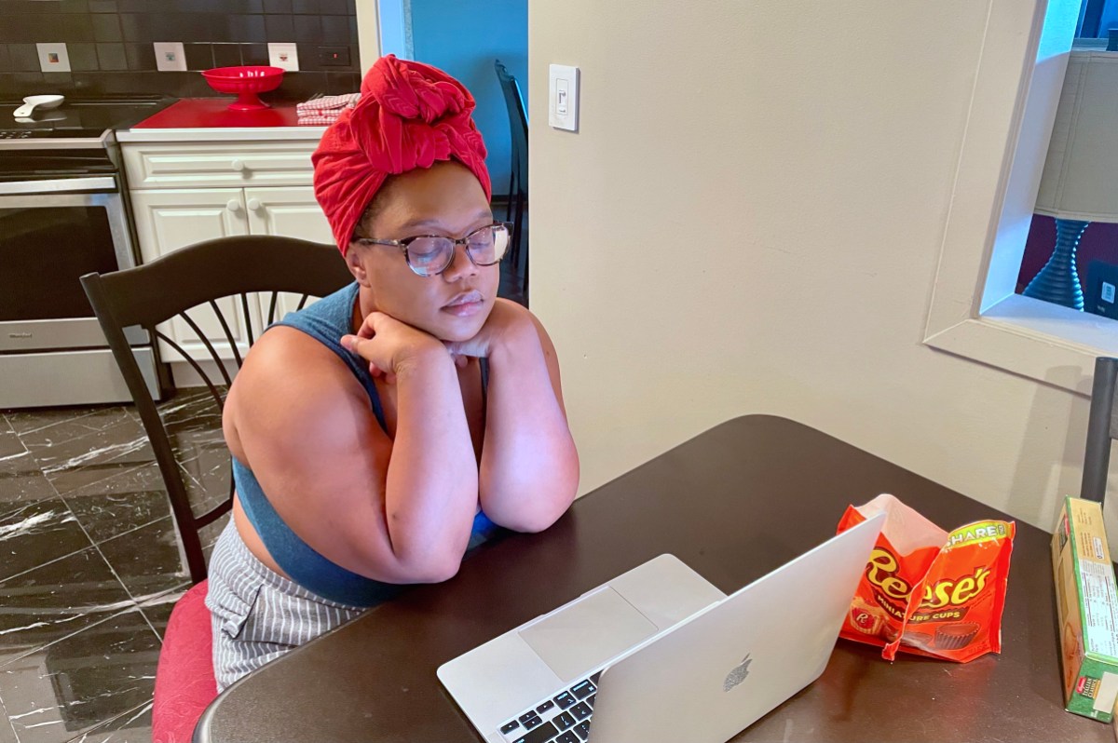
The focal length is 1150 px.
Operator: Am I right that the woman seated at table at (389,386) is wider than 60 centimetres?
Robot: no
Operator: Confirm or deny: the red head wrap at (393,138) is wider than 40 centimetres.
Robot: no
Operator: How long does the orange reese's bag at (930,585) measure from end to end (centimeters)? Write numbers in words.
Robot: twenty centimetres
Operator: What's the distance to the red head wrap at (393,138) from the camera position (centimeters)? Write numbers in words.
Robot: one hundred thirty-two centimetres
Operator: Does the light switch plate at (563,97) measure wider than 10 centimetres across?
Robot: no
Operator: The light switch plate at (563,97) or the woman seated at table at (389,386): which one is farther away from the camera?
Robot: the light switch plate
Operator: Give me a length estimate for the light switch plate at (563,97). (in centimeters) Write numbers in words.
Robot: twelve centimetres
